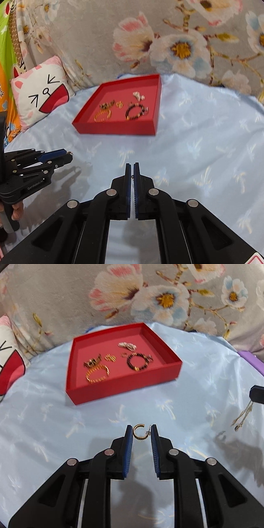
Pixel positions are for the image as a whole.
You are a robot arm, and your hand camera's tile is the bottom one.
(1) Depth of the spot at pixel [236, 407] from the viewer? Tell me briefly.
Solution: Estimated at 21.3 centimeters.
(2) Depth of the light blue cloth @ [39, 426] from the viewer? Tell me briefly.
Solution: Estimated at 20.5 centimeters.
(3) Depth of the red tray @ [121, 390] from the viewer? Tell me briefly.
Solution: Estimated at 25.1 centimeters.
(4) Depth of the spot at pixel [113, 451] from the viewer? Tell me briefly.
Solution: Estimated at 7.9 centimeters.
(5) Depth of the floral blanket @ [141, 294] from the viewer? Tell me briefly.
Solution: Estimated at 31.4 centimeters.
